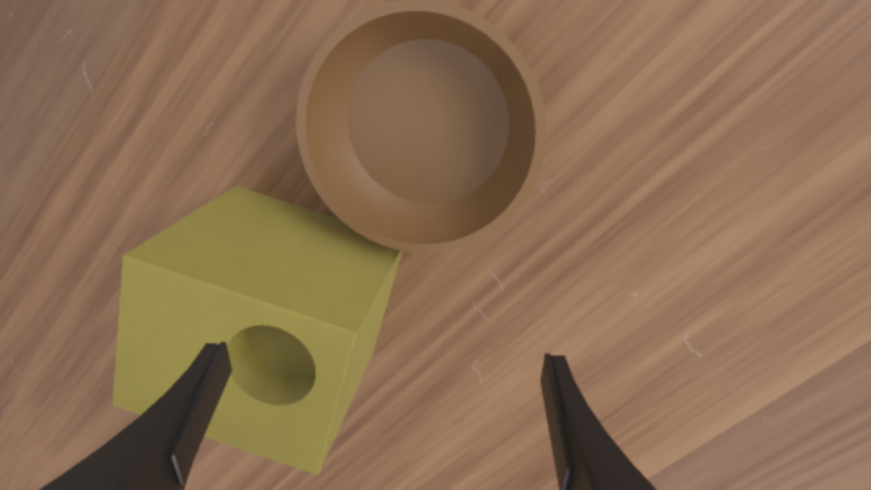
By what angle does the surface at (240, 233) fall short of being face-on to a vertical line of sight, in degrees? approximately 90°
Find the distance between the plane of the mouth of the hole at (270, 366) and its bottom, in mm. approximately 14 millimetres
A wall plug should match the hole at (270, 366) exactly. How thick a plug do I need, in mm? approximately 29 millimetres
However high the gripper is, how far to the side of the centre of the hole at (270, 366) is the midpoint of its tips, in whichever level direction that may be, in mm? approximately 55 millimetres
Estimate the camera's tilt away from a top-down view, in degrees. approximately 24°
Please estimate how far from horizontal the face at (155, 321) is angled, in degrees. approximately 0°
